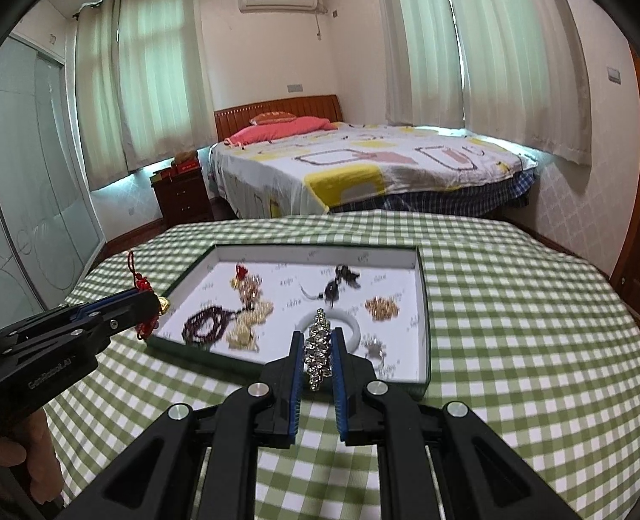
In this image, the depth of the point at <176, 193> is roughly 1.945m.
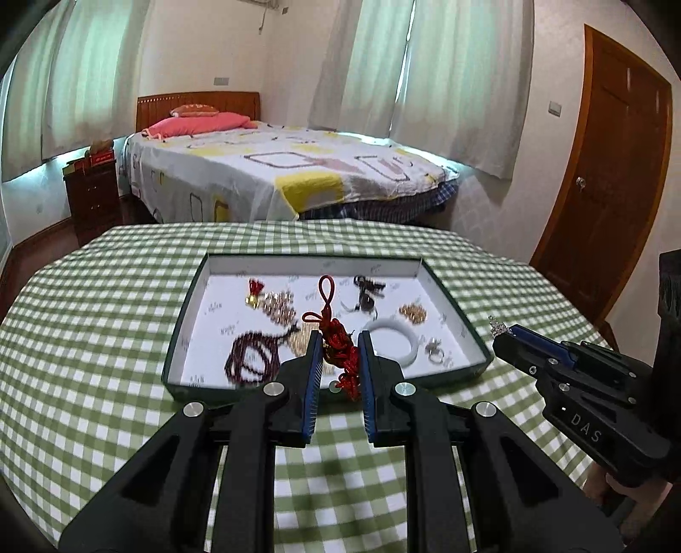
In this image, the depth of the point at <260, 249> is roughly 0.423m.
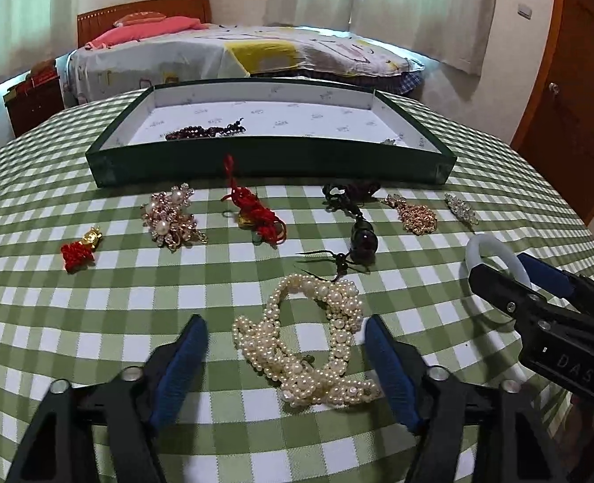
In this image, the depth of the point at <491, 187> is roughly 0.279m.
